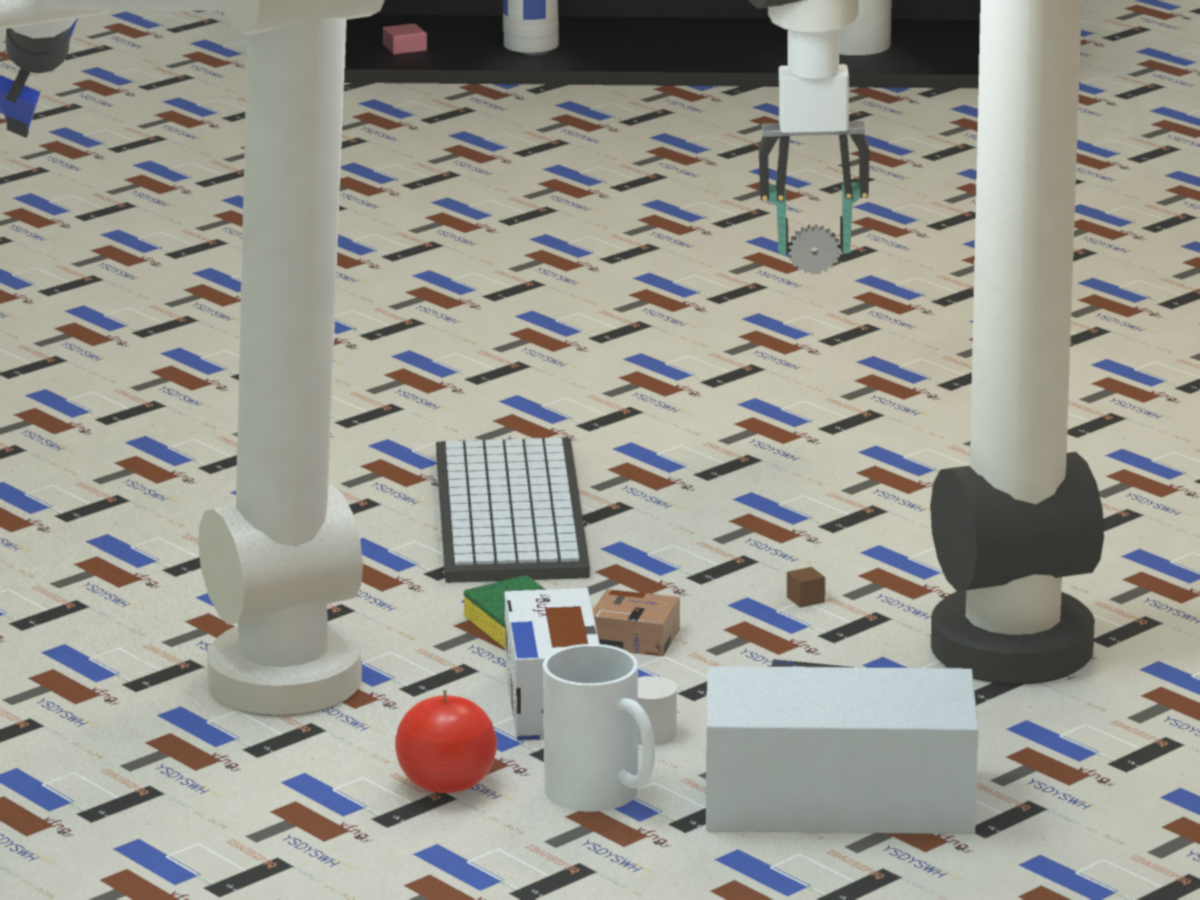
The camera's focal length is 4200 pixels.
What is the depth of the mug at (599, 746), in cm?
338.5
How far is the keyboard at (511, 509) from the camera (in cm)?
387.0
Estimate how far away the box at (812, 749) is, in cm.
328.6
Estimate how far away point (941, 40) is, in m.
5.202
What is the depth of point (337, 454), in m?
4.034
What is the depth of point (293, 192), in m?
3.305
